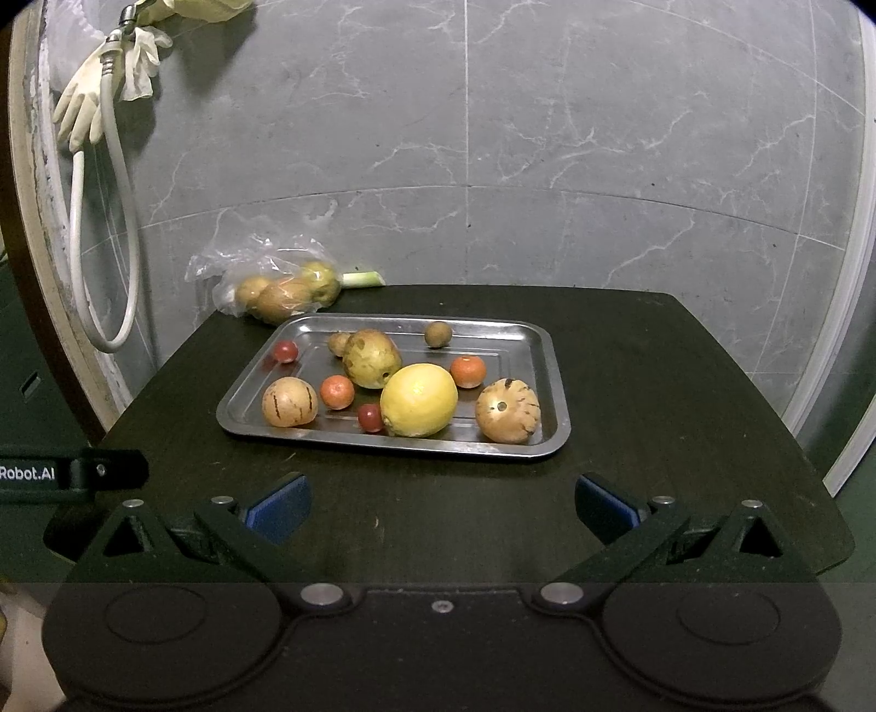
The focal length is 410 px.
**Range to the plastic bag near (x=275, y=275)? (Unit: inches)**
19.4 in

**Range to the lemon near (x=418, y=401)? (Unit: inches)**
12.1 in

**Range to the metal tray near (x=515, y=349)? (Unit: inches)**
17.5 in

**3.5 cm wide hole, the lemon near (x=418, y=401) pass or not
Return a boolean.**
False

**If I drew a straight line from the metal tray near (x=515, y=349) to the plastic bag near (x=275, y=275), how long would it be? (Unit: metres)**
0.323 m

